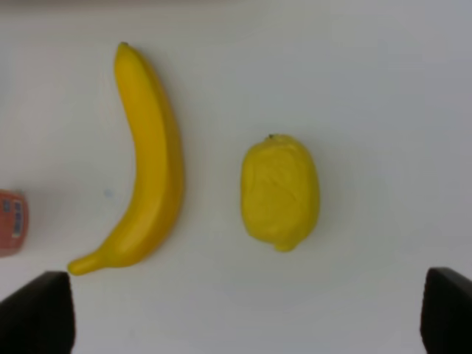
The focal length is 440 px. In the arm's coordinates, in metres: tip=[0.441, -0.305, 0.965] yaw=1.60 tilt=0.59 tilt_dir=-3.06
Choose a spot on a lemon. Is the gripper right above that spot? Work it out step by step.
Lemon: at (280, 192)
Where the gripper would land: (252, 277)
Gap right in the image ≈ 0.020 m
Gap up in the image ≈ 0.057 m
Image right, in the arm's axes = (cos(yaw), sin(yaw)) = (cos(1.60), sin(1.60)) = (-0.029, 1.000)
Image up, in the arm's axes = (-sin(yaw), cos(yaw)) = (-1.000, -0.029)
Move = gap right × image right + gap up × image up = 0.020 × (-0.029, 1.000) + 0.057 × (-1.000, -0.029) = (-0.058, 0.018) m
Target = tip + move = (0.441, -0.305) + (-0.058, 0.018) = (0.383, -0.287) m
Distance to move = √((-0.058)² + 0.018²) = 0.061 m
Lined up (within 0.02 m)? 0.061 ≥ 0.02, so no
